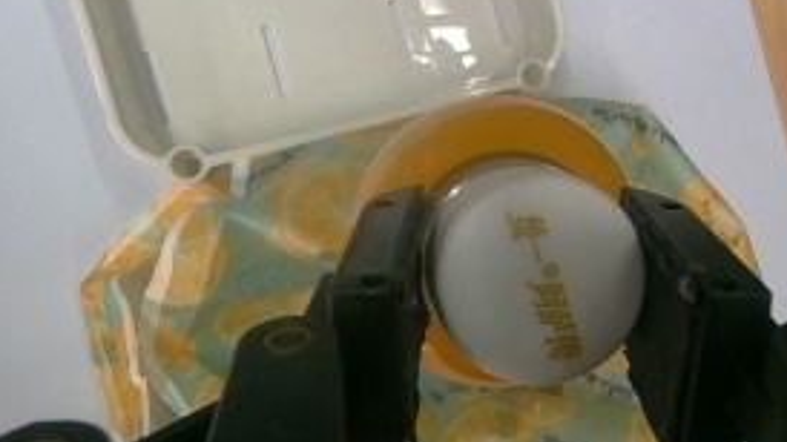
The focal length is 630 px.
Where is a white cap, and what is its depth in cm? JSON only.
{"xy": [535, 271], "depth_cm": 9.0}
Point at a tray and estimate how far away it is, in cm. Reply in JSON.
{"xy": [142, 110], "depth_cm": 28.1}
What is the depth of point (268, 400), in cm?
6.2
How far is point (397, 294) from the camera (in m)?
0.08
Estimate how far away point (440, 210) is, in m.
0.10
